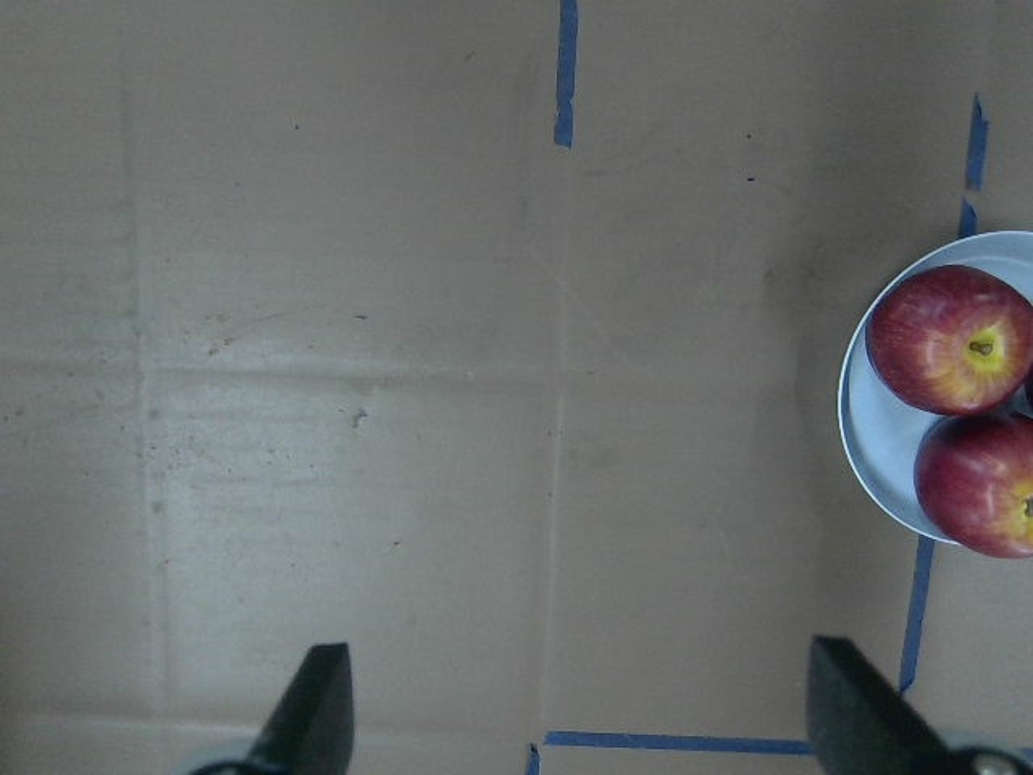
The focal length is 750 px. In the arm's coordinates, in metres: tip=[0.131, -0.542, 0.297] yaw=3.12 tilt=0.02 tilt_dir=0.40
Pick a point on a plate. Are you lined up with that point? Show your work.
Plate: pixel (883, 428)
Going straight down, the gripper lands at: (551, 433)
Gap right in the picture ≈ 0.199 m
Gap up in the picture ≈ 0.001 m
Picture right, in the arm's axes = (cos(yaw), sin(yaw)) = (cos(3.12), sin(3.12)) = (-1.000, 0.022)
Picture up, in the arm's axes = (-sin(yaw), cos(yaw)) = (-0.022, -1.000)
Move = gap right × picture right + gap up × picture up = 0.199 × (-1.000, 0.022) + 0.001 × (-0.022, -1.000) = (-0.199, 0.003) m
New position = tip + move = (0.131, -0.542) + (-0.199, 0.003) = (-0.068, -0.539) m
Length of the move = √((-0.199)² + 0.003²) = 0.199 m
Lined up (within 0.02 m)? 0.199 ≥ 0.02, so no
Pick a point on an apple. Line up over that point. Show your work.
Apple: pixel (948, 335)
Going straight down, the gripper lands at: (551, 433)
Gap right in the picture ≈ 0.198 m
Gap up in the picture ≈ 0.060 m
Picture right, in the arm's axes = (cos(yaw), sin(yaw)) = (cos(3.12), sin(3.12)) = (-1.000, 0.022)
Picture up, in the arm's axes = (-sin(yaw), cos(yaw)) = (-0.022, -1.000)
Move = gap right × picture right + gap up × picture up = 0.198 × (-1.000, 0.022) + 0.060 × (-0.022, -1.000) = (-0.199, -0.056) m
New position = tip + move = (0.131, -0.542) + (-0.199, -0.056) = (-0.068, -0.598) m
Length of the move = √((-0.199)² + (-0.056)²) = 0.207 m
Lined up to begin with (within 0.02 m)? 0.207 ≥ 0.02, so no
